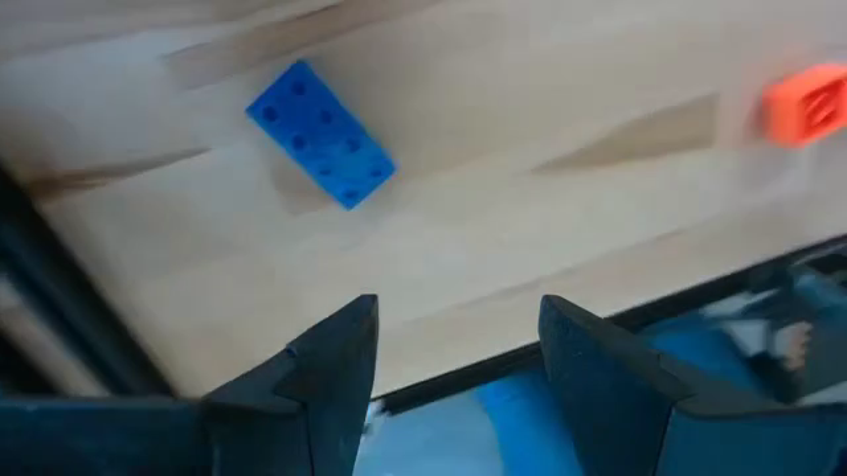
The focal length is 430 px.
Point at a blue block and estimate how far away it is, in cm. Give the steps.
Position in the image: (322, 117)
Edge pixels: (272, 84), (374, 189)
Span in the image = sqrt((374 - 272)^2 + (189 - 84)^2) = 146 px
True span ≈ 6.2 cm
Depth = focal length * true span / span in the image = 430 * 6.2 / 146 = 18.3 cm
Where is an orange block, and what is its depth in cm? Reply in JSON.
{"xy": [805, 103], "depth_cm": 23.2}
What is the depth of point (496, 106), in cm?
21.6
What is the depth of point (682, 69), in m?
0.23
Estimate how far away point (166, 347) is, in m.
0.24
